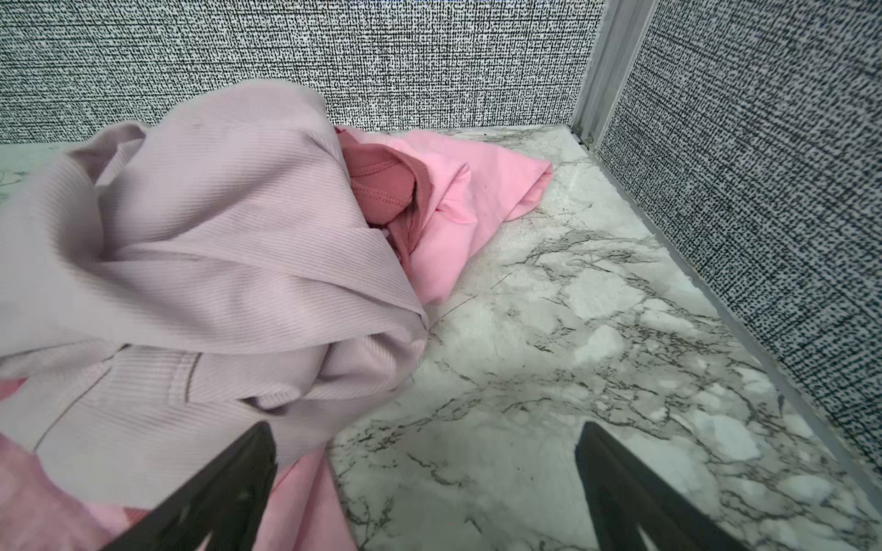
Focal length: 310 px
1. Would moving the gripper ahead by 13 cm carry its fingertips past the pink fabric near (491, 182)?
No
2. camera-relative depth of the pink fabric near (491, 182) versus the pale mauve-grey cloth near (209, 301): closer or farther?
farther
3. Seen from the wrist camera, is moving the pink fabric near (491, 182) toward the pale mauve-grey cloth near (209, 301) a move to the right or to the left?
left
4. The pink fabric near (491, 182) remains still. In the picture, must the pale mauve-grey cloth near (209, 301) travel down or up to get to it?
up
